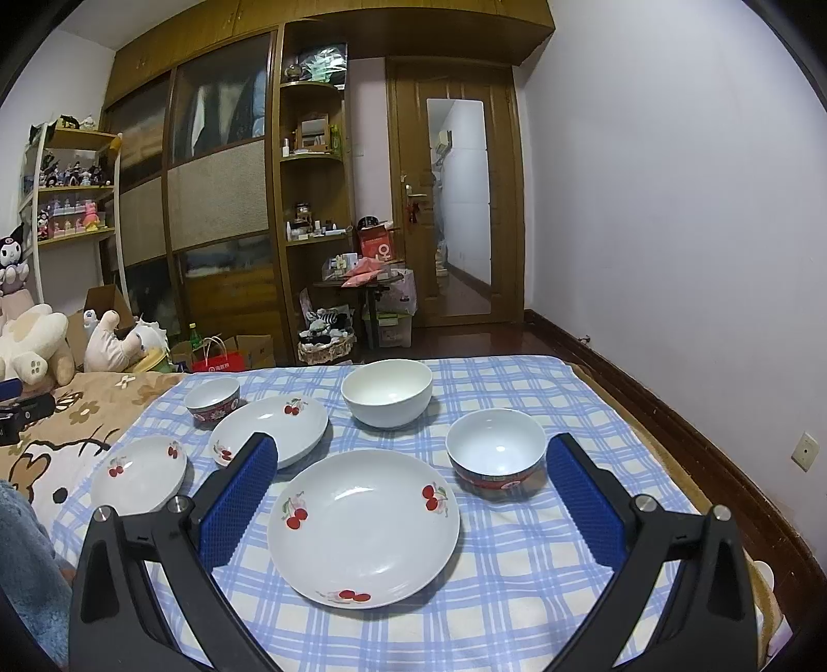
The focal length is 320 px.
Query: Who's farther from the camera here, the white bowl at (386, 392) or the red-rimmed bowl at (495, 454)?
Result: Probably the white bowl.
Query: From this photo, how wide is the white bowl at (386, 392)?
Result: 13.5cm wide.
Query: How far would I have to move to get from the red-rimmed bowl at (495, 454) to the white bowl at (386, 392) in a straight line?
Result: roughly 21.2cm
